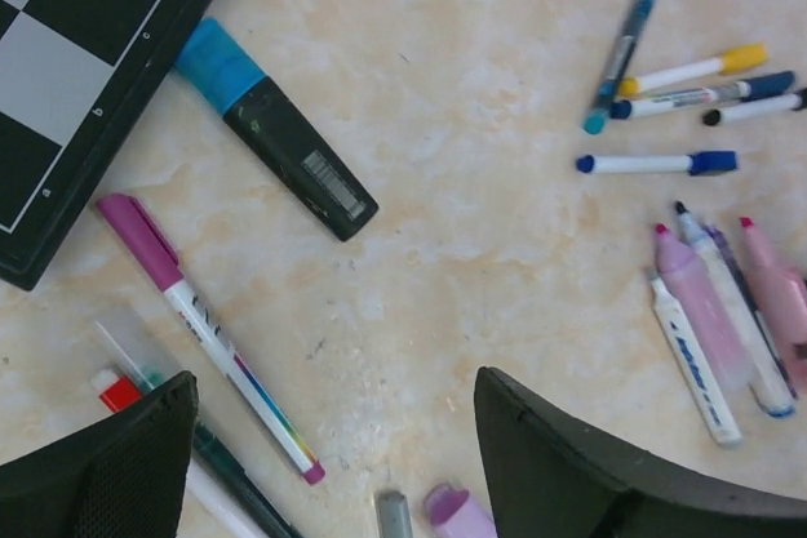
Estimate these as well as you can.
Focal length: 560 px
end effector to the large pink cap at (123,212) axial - 3.3in
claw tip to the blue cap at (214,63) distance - 5.8in
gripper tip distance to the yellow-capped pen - 13.5in
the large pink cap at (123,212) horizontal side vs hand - left
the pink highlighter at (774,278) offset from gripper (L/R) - right 9.7in
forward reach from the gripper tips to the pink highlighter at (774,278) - 5.3in
